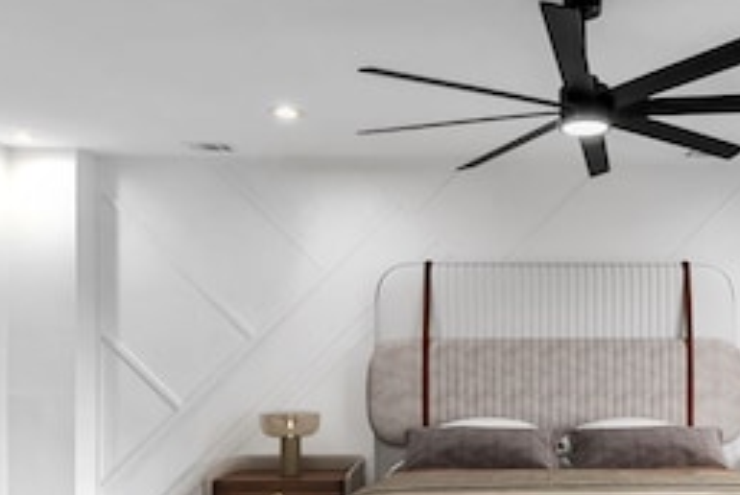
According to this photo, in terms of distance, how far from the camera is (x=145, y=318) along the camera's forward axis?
20.0 feet

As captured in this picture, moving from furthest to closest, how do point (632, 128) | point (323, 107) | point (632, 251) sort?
point (632, 251) → point (323, 107) → point (632, 128)

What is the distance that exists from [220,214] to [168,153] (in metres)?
0.47

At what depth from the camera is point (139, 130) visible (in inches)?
214

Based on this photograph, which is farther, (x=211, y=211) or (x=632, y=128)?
(x=211, y=211)

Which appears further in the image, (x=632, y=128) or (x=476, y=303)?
(x=476, y=303)

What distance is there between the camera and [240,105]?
4805 mm

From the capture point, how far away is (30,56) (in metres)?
4.23

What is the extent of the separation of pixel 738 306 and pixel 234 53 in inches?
137

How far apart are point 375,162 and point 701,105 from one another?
311 cm

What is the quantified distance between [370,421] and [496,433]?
106cm

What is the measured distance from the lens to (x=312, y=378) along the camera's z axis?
5.88 m

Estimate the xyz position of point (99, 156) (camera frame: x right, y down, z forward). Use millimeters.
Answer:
(-1663, -538, 6219)

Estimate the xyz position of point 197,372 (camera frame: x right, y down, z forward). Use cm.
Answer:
(-108, 83, 600)

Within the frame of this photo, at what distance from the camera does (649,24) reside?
3326 mm

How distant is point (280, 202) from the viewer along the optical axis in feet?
19.9

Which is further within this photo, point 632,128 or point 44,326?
point 44,326

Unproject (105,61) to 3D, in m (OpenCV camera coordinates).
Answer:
(-1.09, -0.77, 4.24)

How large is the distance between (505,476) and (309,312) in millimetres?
2143

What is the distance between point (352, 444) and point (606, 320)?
184 cm

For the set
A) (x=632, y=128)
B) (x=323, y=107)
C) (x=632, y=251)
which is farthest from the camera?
(x=632, y=251)

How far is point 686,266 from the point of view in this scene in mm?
5521

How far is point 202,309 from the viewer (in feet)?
19.8
